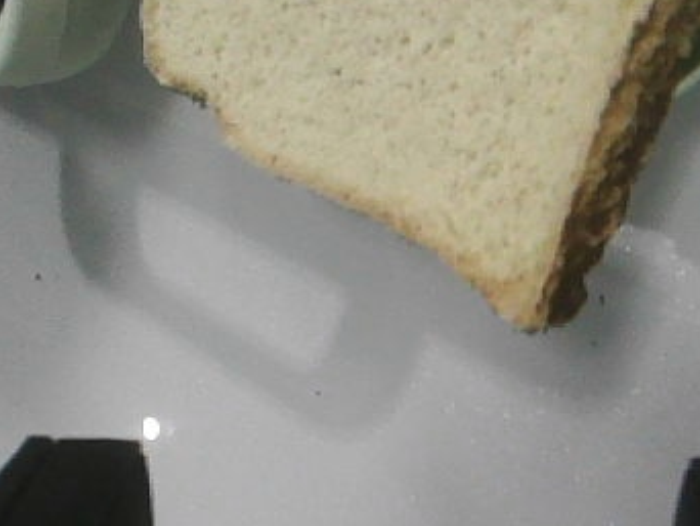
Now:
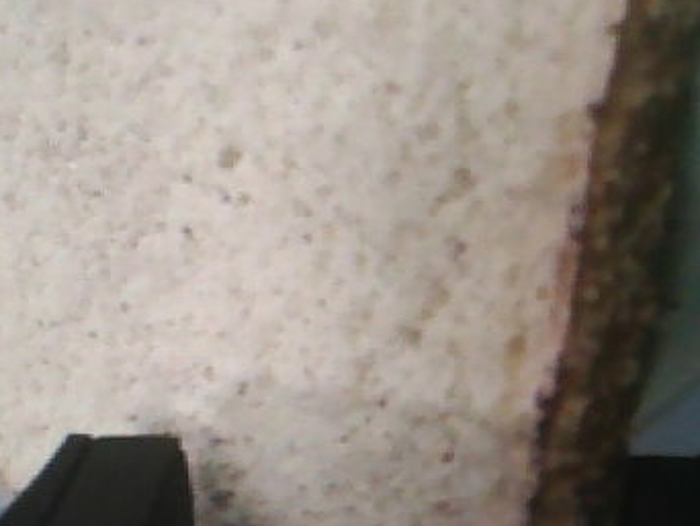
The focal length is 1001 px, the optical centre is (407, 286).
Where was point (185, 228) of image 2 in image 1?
out of view
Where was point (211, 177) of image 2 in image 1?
out of view
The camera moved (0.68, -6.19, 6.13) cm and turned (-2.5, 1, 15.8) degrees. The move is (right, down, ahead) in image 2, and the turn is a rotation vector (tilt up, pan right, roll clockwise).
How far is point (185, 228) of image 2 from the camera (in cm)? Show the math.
Same point in image 1: out of view, so can't triangulate
Estimated depth ≈ 12.3 cm
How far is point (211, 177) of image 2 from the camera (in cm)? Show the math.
Same point in image 1: out of view, so can't triangulate
Estimated depth ≈ 11.9 cm
